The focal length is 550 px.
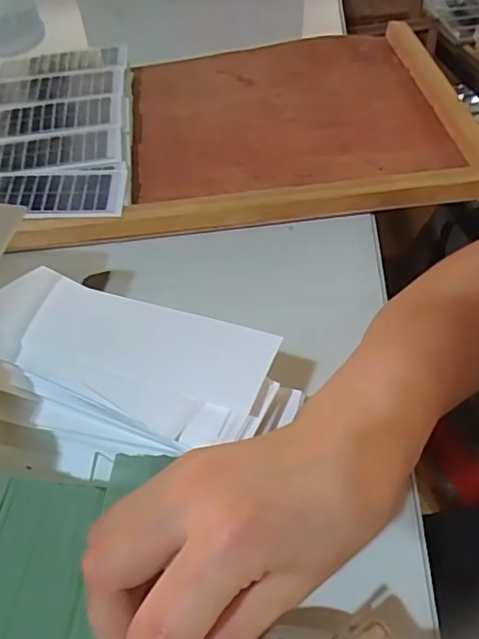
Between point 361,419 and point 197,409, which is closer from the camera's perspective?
point 361,419

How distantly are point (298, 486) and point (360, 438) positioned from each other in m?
0.044

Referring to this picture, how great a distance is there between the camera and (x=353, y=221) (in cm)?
47.1

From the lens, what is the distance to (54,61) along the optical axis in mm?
572

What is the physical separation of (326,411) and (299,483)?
0.174 feet

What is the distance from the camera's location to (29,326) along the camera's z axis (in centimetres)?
30.0

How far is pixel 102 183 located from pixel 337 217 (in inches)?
7.68

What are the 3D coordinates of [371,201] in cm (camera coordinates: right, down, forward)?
(10.7, -9.5, 45.6)

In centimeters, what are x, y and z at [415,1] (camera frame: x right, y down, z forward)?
(43.4, -78.1, 142.2)

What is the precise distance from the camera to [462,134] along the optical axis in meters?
0.508

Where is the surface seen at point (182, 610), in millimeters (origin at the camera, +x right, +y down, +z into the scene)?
(-18, 94, 169)

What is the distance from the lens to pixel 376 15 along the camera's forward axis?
1.384m

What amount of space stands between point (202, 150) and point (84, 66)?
0.562 feet

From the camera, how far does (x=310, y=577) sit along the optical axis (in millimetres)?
196

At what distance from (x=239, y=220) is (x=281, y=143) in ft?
0.396

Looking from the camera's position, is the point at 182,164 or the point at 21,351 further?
the point at 182,164

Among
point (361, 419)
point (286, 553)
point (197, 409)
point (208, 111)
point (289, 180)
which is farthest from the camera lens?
point (208, 111)

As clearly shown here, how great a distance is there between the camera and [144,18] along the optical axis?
0.754 meters

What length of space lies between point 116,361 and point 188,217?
0.197 meters

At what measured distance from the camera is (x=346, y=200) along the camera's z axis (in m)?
0.456

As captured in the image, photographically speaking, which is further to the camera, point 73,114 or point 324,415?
point 73,114

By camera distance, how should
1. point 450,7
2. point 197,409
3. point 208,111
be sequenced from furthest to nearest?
point 450,7 > point 208,111 > point 197,409

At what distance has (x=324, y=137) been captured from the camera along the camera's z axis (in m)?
0.537
